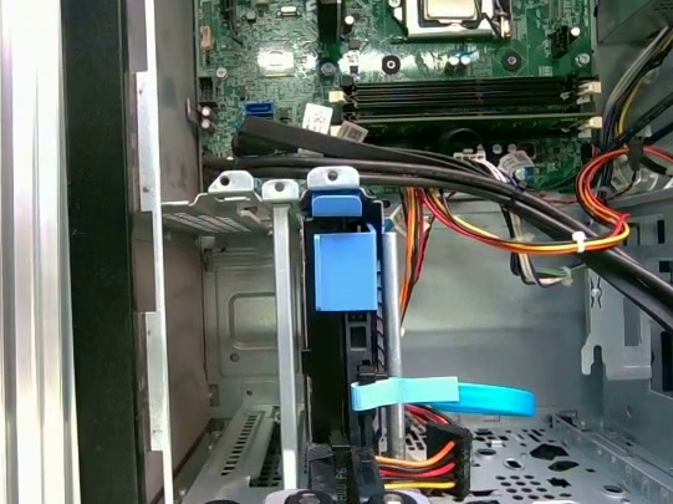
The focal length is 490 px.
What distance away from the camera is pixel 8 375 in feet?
1.029

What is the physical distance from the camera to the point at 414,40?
0.311 m

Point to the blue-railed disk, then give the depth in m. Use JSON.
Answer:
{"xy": [346, 271], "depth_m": 0.165}

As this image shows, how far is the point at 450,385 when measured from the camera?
0.518 ft

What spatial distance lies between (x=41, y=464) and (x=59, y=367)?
6.7 cm

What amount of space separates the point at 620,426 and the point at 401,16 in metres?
0.283

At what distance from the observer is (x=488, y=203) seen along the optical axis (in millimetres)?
324

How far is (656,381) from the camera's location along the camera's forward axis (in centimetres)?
31.9

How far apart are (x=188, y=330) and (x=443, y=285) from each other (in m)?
0.163

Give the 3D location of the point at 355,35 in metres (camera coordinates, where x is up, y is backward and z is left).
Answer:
(0.135, -0.312, -0.011)

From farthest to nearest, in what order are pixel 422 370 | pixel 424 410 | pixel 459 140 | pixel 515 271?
pixel 422 370, pixel 459 140, pixel 515 271, pixel 424 410

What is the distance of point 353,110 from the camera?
30.1cm

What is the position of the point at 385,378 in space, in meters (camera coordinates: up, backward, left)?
(-0.043, -0.167, -0.016)

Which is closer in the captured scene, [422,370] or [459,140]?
[459,140]

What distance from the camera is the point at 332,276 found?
16.4 cm

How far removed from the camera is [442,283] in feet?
1.066

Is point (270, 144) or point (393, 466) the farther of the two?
point (270, 144)

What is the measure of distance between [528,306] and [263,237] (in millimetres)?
179
